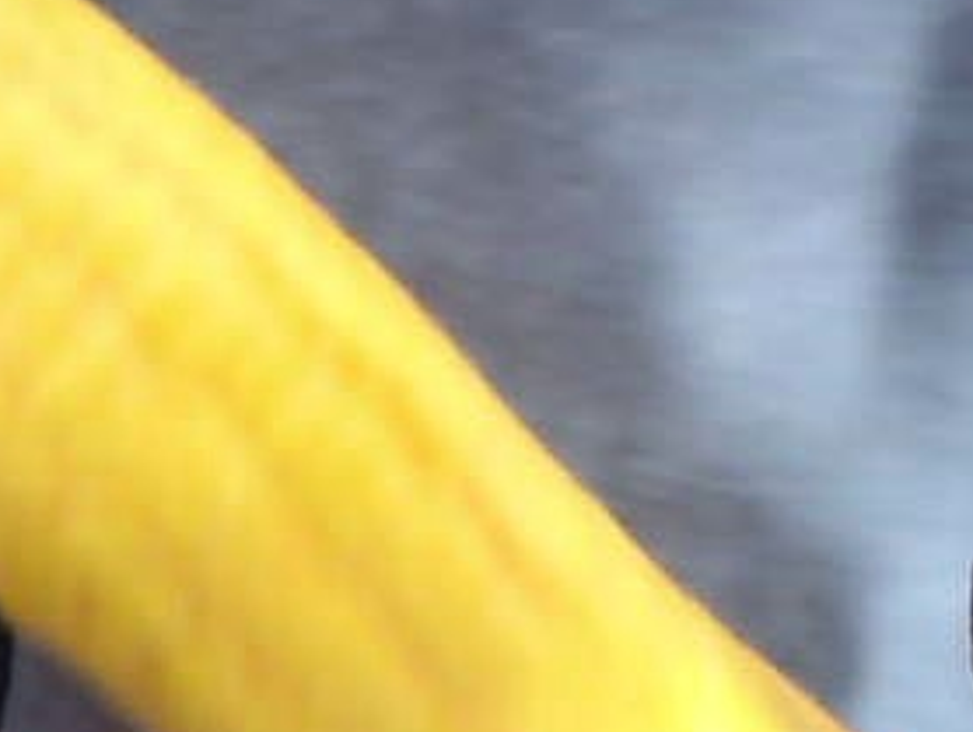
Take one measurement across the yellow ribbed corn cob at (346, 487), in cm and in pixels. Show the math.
Actual span ≈ 3.8 cm
Opposite edges: (125, 709), (469, 365)
Apparent span = sqrt((469 - 125)^2 + (709 - 365)^2) = 486 px
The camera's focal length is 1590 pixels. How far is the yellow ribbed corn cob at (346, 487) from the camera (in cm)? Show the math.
Distance from the camera = focal length * actual span / apparent span = 1590 * 3.8 / 486 = 12.4 cm
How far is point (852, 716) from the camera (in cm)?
17.7
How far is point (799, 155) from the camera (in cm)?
16.6
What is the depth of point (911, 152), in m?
0.169
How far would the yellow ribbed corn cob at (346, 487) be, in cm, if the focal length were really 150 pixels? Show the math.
Distance from the camera = focal length * actual span / apparent span = 150 * 3.8 / 486 = 1.2 cm
